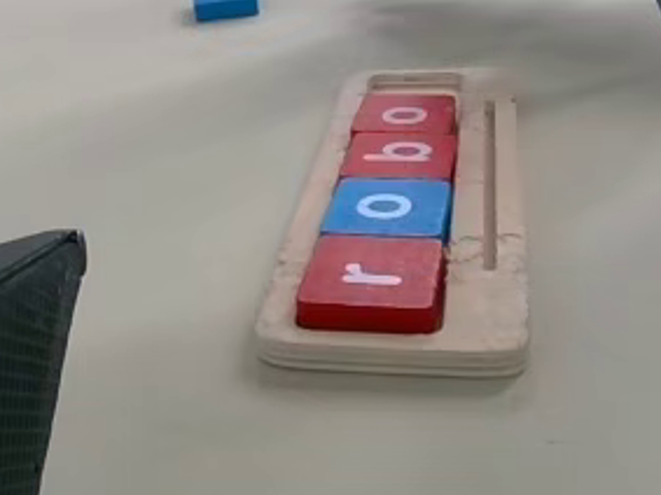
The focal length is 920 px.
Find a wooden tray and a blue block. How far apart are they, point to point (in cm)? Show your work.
Wooden tray: at (482, 339), depth ~ 19.4 cm
Blue block: at (367, 206), depth ~ 23.9 cm
Difference in the image plane ~ 3.6 cm
Depth difference = 23.9 - 19.4 = 4.5 cm
Straight-line distance = sqrt(difference in the image plane**2 + depth difference**2) = sqrt(3.6**2 + 4.5**2) = 5.8 cm
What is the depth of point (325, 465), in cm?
17.6
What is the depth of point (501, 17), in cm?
39.0
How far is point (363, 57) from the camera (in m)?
0.366
